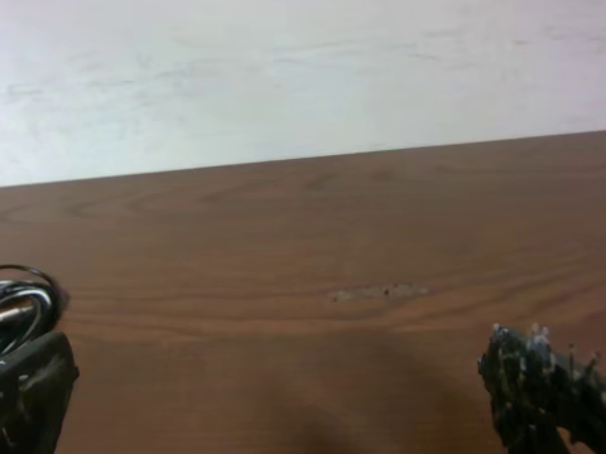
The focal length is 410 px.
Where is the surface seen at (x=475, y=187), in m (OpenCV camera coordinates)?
(0.197, -0.046, 0.488)

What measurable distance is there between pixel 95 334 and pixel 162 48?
1.260 feet

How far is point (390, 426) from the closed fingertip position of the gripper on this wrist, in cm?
19.2

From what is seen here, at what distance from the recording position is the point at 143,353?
0.316 m

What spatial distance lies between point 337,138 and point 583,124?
342mm

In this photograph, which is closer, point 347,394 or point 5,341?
point 347,394

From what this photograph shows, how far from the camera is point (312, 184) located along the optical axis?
0.536 m

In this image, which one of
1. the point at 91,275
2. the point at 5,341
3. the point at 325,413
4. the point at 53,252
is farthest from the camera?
the point at 53,252

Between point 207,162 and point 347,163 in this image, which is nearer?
point 347,163

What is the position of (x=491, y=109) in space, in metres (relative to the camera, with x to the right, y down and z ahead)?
(0.260, -0.164, 0.587)

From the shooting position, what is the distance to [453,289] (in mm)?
349

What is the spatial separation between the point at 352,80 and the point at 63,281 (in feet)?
1.428

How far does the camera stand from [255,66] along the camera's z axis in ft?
1.798

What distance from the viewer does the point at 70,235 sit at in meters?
0.487

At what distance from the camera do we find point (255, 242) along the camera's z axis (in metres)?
0.436

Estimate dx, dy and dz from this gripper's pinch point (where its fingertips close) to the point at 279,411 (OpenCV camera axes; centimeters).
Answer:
(-0.8, 8.7, 17.3)

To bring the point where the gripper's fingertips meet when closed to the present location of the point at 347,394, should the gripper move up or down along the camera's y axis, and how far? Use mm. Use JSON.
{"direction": "down", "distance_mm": 77}

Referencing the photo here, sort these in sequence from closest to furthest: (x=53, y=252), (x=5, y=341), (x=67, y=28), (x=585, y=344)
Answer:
(x=585, y=344) < (x=5, y=341) < (x=53, y=252) < (x=67, y=28)

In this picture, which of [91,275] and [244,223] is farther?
[244,223]

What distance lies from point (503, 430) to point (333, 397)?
19.5 cm

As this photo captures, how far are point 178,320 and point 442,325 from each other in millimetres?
213

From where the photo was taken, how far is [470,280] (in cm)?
35.7

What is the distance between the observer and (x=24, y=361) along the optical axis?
76mm

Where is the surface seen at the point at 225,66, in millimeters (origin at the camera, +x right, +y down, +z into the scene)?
(-106, -218, 547)

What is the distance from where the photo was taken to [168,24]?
0.517 m

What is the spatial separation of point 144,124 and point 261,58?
197 millimetres

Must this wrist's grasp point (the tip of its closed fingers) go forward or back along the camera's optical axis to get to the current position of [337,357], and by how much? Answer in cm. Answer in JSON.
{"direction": "forward", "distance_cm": 20.6}
